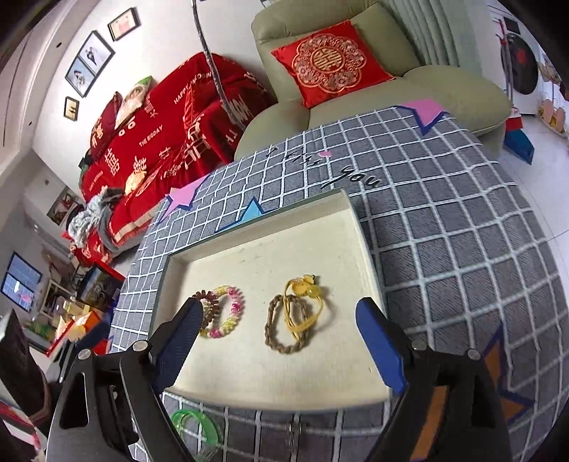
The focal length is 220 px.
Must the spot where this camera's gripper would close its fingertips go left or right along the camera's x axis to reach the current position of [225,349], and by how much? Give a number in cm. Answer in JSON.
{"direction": "left", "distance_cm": 5.9}

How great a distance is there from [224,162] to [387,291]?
85.6 centimetres

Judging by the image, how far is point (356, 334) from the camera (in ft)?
0.55

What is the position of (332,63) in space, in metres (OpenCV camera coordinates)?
(0.215, -0.716, 0.632)

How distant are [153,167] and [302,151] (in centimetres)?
157.7

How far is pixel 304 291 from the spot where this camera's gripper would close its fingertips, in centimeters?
8.4

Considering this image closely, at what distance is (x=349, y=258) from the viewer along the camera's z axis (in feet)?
0.70

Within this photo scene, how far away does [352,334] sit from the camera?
171mm

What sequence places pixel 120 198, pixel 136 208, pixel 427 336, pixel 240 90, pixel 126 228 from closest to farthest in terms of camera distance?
pixel 427 336 < pixel 240 90 < pixel 136 208 < pixel 126 228 < pixel 120 198

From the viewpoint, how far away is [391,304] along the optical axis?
169mm

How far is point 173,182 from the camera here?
1011 millimetres

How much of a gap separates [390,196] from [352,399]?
217 millimetres

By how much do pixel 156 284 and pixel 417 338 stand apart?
1.345 feet

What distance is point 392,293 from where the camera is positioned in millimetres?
174

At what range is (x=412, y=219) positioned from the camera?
202 millimetres

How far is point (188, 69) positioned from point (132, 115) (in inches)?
24.22

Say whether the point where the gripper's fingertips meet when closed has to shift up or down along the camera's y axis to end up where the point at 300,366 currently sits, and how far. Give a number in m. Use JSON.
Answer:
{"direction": "down", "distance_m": 0.075}

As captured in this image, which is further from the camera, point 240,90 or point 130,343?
point 240,90

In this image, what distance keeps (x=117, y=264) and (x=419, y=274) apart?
2366 mm

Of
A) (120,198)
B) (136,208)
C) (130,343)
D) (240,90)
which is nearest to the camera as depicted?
(130,343)

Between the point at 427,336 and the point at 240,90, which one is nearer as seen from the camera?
the point at 427,336

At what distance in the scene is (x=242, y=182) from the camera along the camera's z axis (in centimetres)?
39.9

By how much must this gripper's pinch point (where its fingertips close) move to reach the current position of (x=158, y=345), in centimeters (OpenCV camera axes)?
(-4.9, 0.4, -5.9)

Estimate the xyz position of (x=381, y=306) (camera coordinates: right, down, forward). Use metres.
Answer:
(0.077, 0.047, 0.146)

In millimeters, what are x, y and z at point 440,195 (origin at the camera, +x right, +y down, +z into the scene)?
(187, -54, 197)

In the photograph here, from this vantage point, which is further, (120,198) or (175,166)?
(120,198)

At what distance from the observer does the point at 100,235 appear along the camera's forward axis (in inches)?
55.28
